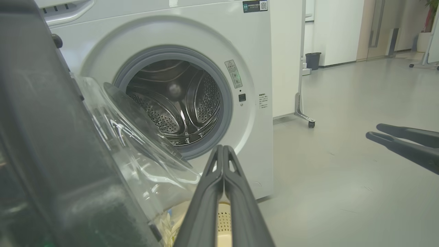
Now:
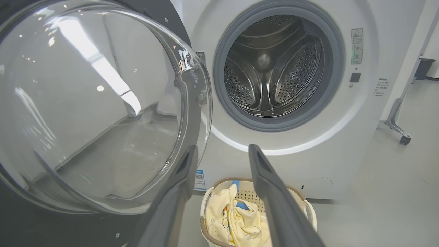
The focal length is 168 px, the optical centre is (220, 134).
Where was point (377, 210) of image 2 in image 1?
[301, 191]
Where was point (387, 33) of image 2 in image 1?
[251, 60]
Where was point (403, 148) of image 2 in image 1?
[312, 132]
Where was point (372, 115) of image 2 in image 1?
[265, 122]
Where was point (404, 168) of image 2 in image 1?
[315, 147]
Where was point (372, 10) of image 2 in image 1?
[234, 45]
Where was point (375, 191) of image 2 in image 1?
[297, 175]
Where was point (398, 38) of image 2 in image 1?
[261, 62]
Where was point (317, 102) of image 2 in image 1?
[221, 124]
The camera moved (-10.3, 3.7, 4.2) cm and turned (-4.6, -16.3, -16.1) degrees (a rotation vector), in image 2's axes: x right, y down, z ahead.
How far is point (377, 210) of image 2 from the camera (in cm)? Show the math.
Match in image 1: (301, 191)
Lens distortion: too large to triangulate
Depth ≈ 59.7 cm
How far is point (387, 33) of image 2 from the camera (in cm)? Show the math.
Match in image 1: (251, 60)
Lens distortion: too large to triangulate
Depth ≈ 34.2 cm
